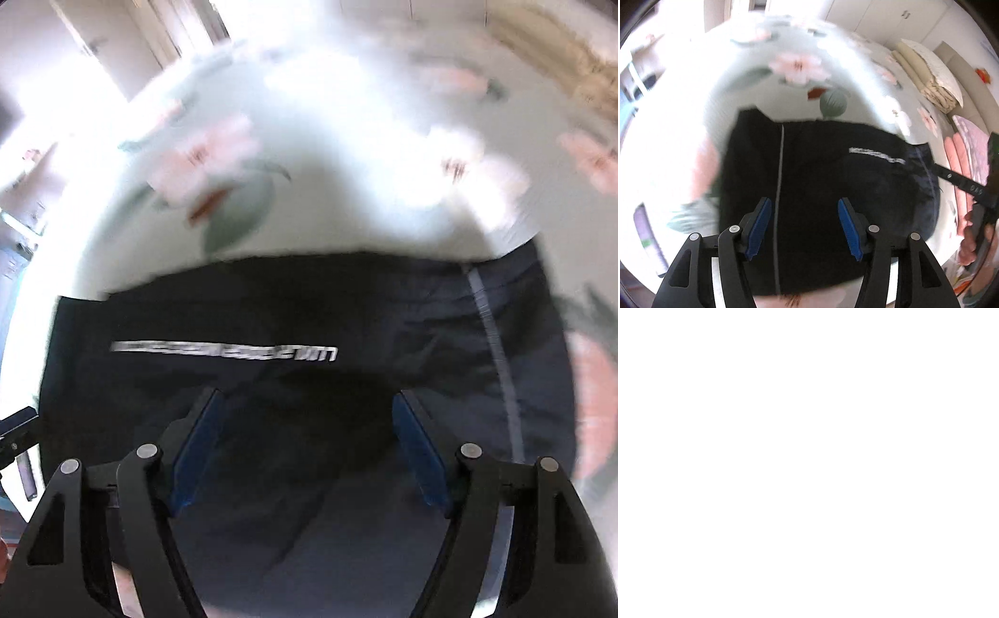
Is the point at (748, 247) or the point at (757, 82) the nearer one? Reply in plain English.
The point at (748, 247) is closer.
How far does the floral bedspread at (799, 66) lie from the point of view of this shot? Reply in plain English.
Roughly 40.8 centimetres from the viewpoint.
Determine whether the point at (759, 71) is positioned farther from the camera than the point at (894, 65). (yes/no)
No.
